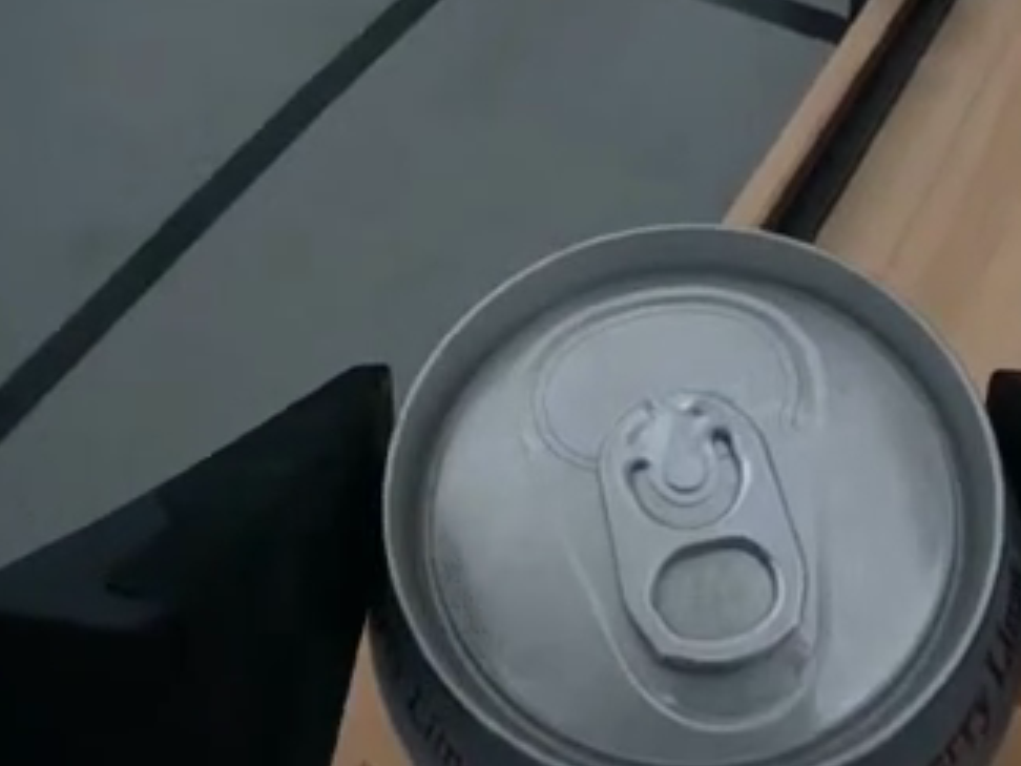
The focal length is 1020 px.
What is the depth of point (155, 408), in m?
1.410
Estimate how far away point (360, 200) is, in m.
1.614
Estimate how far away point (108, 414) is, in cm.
140.8
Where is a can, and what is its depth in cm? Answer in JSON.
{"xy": [710, 609], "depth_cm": 8.7}
